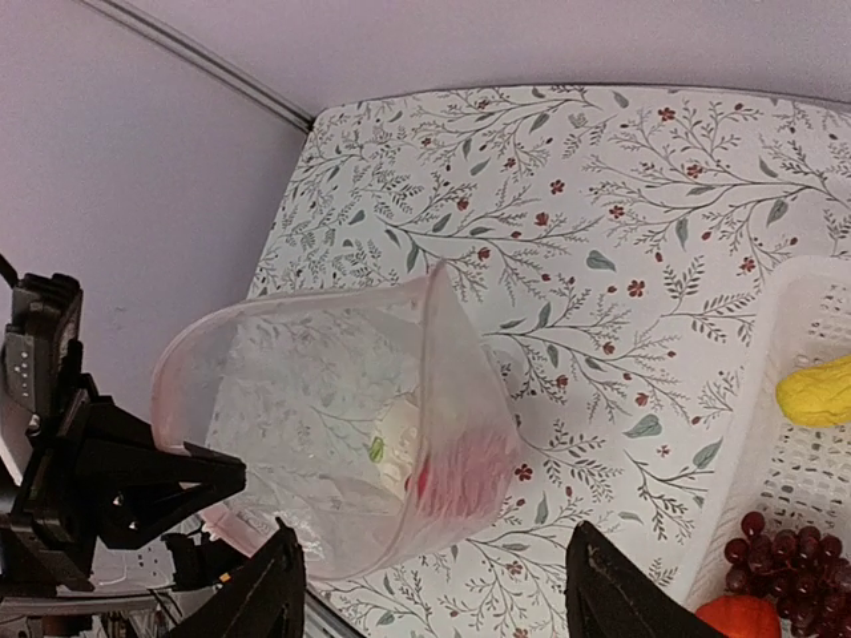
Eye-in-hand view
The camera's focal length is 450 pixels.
Horizontal side of the fingertips where the basket at <785, 471> appears: right
Decreasing the gripper's distance from the orange ball at <739, 617> requires a lateral move to the right.
Sliding the orange ball at <739, 617> over to the basket at <785, 471> would move it in the image in this vertical direction: up.
